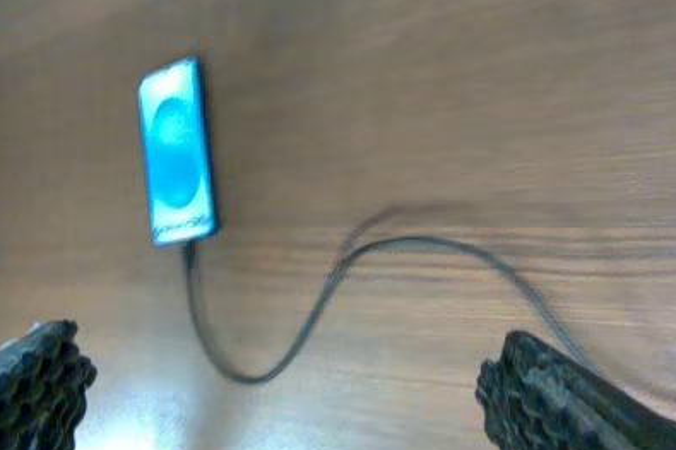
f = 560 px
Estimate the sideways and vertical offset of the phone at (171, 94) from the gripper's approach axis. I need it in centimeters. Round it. 11 centimetres to the left, then 9 centimetres down
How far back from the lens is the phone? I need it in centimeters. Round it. 51 centimetres
